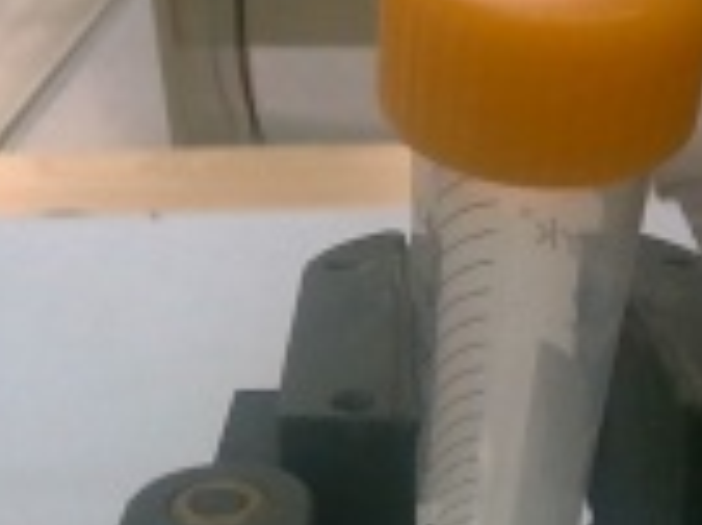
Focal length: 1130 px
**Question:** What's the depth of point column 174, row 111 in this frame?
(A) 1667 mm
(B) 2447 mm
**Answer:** (A) 1667 mm

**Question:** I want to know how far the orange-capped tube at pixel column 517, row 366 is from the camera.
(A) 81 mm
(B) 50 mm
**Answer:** (A) 81 mm

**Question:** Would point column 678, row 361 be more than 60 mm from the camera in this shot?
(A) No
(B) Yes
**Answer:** (B) Yes

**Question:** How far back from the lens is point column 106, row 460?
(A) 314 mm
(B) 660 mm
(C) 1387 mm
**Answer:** (A) 314 mm

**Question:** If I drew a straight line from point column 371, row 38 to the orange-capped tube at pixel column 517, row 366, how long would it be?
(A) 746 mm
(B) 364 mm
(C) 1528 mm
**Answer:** (C) 1528 mm

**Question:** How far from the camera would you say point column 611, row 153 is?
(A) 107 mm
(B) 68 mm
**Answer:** (B) 68 mm

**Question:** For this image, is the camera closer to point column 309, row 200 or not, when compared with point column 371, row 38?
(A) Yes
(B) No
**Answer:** (A) Yes

